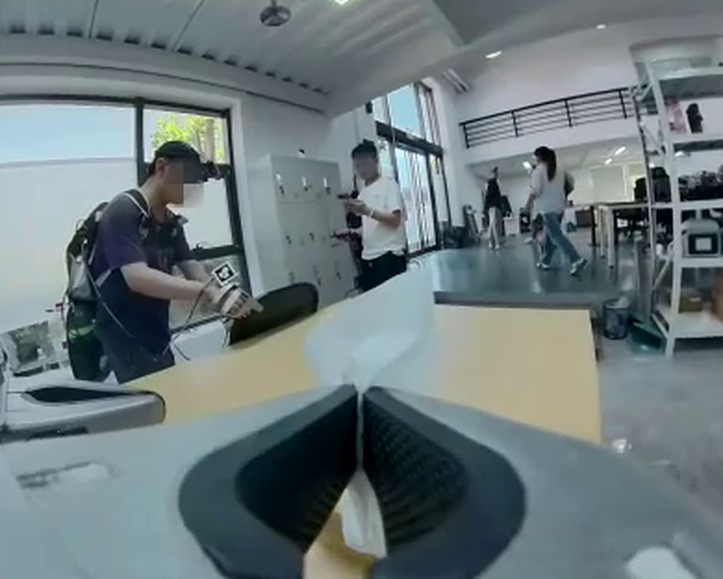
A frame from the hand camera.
the surface at 128,242 range from camera (meters):
0.78
the surface at 249,383 camera depth (meters):
0.67
the surface at 117,349-the surface at 123,156 closer to camera:
surface at 117,349
depth to the surface at 336,39 (meters):
1.87
